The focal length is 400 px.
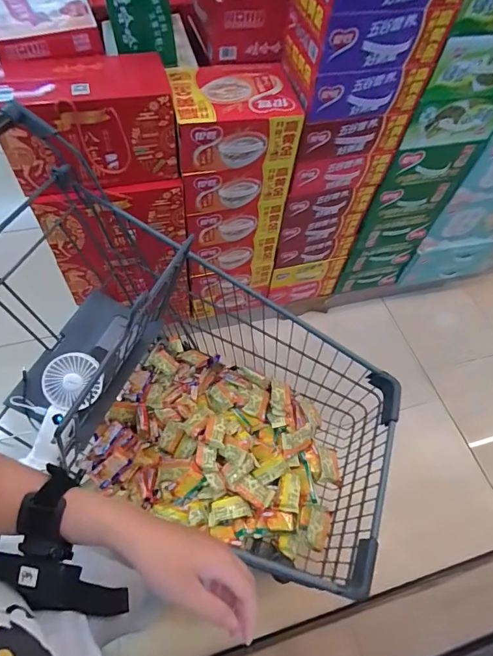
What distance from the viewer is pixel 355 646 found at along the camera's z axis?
1.019 m

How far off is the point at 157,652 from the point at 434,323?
57.66 inches

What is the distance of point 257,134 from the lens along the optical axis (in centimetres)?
85.2

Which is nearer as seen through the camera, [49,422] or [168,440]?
[49,422]

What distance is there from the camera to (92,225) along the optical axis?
3.064ft

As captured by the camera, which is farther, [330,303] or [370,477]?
[330,303]

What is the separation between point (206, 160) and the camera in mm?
894

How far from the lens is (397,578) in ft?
3.701

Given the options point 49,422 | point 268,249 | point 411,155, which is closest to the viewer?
point 49,422

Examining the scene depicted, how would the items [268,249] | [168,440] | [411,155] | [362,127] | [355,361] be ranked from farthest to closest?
[268,249] → [411,155] → [362,127] → [168,440] → [355,361]

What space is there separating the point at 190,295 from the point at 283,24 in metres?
0.772

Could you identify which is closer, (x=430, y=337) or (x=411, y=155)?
(x=411, y=155)

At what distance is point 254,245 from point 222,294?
9.15 inches

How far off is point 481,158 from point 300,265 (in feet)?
1.970

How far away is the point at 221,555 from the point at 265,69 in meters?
1.039

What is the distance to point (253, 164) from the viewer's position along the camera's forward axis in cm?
92.4

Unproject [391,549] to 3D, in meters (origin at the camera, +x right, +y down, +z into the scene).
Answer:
(0.419, 0.639, 1.173)

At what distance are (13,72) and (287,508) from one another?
105.2 centimetres

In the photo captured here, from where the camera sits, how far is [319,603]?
1084 mm

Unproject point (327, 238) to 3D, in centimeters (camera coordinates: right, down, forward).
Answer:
(25.8, -28.9, 125.8)

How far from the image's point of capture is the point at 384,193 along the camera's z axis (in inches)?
45.61

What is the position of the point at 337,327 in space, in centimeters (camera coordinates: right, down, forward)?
(35.2, -0.6, 153.1)

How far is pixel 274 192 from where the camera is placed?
1.027m
